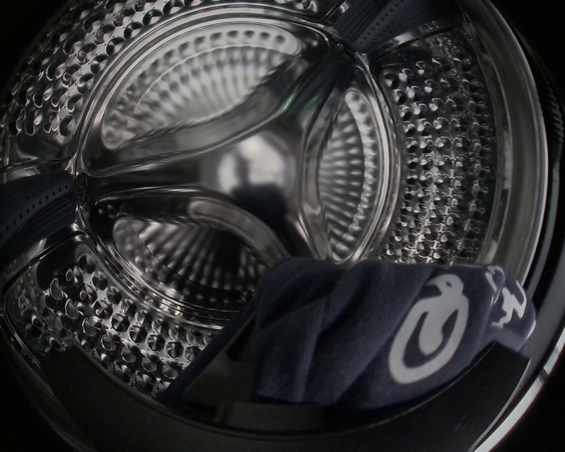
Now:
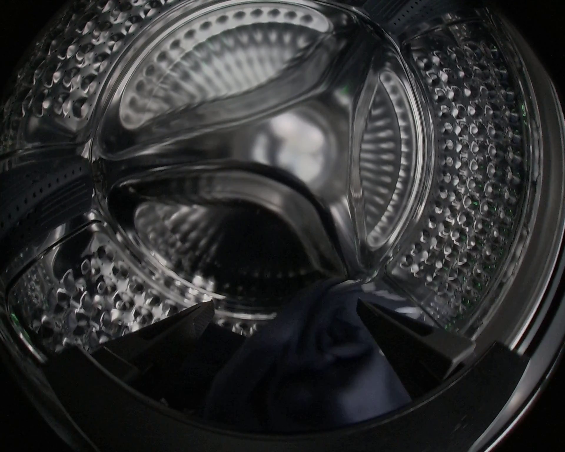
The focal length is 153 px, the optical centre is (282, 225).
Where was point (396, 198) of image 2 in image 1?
[363, 213]
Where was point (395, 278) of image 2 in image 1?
hidden
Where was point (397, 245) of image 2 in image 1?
[363, 259]
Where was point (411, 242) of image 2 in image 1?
[379, 254]
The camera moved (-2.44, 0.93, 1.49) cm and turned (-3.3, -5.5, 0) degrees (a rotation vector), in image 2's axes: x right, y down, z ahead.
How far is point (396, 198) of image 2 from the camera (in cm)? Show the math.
In image 1: (363, 213)
Lens distortion: too large to triangulate
Depth by eye ~ 20.9 cm
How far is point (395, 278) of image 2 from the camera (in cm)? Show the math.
In image 1: hidden, so can't triangulate
Depth by eye ~ 22.2 cm
